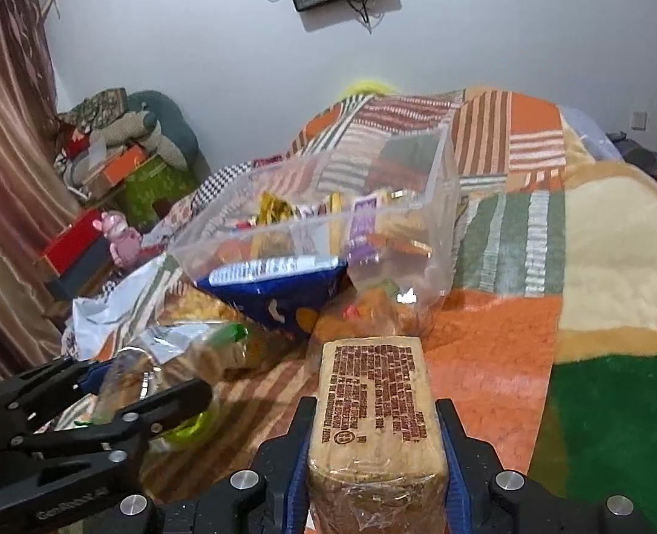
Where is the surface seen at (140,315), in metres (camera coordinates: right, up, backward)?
(-0.258, -0.058, -0.462)

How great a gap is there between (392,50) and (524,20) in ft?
1.906

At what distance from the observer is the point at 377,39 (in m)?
1.376

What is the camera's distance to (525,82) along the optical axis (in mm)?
1318

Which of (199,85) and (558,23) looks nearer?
(558,23)

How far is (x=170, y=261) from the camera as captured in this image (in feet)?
1.645

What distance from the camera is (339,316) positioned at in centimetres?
22.6

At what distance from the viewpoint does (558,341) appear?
0.190 metres

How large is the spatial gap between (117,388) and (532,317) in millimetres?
256

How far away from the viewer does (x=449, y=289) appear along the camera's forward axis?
0.882ft

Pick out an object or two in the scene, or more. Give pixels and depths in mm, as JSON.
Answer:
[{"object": "tan wrapped snack block", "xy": [374, 407], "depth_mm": 101}, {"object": "striped patchwork blanket", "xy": [506, 316], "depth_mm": 227}]

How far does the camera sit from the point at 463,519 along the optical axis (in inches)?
2.40

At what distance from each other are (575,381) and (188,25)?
1.981m

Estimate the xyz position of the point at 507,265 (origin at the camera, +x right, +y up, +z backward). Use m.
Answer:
(0.133, 0.004, -0.259)

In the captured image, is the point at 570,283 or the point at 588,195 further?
the point at 588,195

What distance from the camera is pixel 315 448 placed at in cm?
8.9

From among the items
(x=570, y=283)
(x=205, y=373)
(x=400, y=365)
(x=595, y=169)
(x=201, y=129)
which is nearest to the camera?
(x=400, y=365)

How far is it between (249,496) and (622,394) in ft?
0.619
